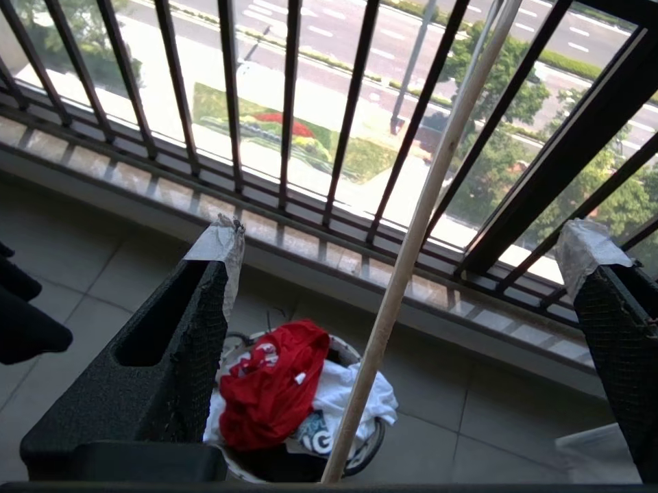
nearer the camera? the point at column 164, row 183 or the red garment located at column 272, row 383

the red garment located at column 272, row 383

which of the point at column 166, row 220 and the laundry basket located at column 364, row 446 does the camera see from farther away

the point at column 166, row 220

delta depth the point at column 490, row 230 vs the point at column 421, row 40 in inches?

roughly 12.3in

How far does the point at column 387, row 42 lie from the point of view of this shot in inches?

roughly 28.6in

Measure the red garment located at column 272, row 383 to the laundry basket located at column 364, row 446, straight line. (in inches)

roughly 9.3in

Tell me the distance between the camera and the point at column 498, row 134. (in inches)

roughly 31.9in

